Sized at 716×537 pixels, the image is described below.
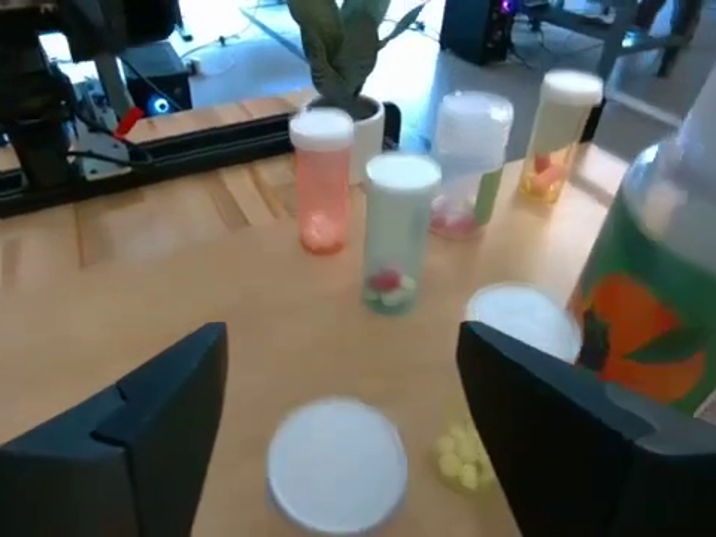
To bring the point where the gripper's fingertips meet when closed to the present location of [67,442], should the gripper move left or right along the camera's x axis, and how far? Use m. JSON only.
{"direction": "left", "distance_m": 0.034}

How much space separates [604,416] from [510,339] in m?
0.030

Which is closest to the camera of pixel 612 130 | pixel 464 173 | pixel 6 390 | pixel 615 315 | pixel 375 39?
pixel 615 315

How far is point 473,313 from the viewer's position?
119 millimetres

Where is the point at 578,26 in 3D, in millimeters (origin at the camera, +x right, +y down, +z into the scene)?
(1444, -1604, 3334)

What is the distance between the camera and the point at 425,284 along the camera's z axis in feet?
0.713

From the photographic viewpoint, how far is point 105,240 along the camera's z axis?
460mm

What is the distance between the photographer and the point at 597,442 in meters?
0.069

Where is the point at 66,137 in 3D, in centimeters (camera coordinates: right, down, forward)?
(-31.3, -14.0, 48.7)

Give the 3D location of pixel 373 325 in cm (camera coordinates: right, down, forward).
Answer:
(0.6, 2.3, 19.7)

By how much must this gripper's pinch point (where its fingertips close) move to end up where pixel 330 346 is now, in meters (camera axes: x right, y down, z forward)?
(-0.010, 0.012, 0.078)

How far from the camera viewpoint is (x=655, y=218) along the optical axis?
0.110m

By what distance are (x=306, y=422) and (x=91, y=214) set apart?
49.7cm

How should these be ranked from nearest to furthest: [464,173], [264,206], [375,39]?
[464,173] → [375,39] → [264,206]

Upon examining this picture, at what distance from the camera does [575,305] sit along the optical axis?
142mm

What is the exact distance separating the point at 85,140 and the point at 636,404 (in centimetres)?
58.7

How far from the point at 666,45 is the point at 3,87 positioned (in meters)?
3.821

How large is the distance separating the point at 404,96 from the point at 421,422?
9.866 ft

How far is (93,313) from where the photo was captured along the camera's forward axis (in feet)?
0.634

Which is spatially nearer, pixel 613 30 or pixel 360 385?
pixel 360 385

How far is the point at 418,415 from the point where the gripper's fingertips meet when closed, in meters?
0.068

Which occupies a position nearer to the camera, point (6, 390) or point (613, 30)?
point (6, 390)

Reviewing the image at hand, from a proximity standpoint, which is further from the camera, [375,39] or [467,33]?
[467,33]

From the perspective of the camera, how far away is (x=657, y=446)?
62 mm

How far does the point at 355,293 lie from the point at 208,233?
0.308m

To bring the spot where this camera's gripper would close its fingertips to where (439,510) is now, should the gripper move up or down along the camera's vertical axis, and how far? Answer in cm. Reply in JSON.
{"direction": "down", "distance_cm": 5.2}

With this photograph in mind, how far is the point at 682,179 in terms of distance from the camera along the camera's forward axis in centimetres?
10.8
